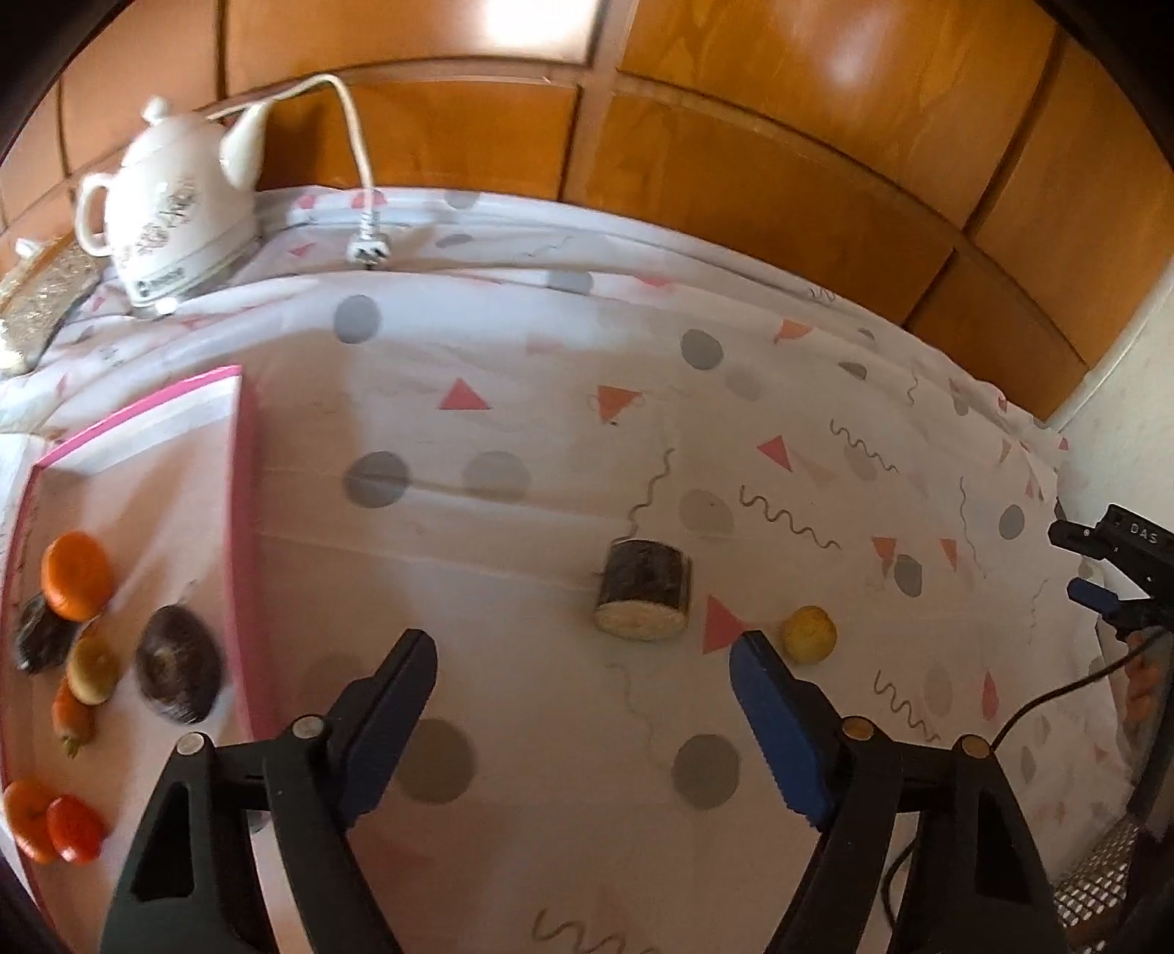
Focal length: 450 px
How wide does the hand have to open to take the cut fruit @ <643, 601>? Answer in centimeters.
3.4 centimeters
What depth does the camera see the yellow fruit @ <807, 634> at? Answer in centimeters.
17.3 centimeters
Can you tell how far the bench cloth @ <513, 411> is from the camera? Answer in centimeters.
22.6 centimeters
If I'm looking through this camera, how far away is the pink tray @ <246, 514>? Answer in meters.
0.150 meters
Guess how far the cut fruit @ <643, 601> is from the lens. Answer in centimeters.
15.3 centimeters
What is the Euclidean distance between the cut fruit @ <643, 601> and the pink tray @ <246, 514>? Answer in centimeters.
16.4 centimeters
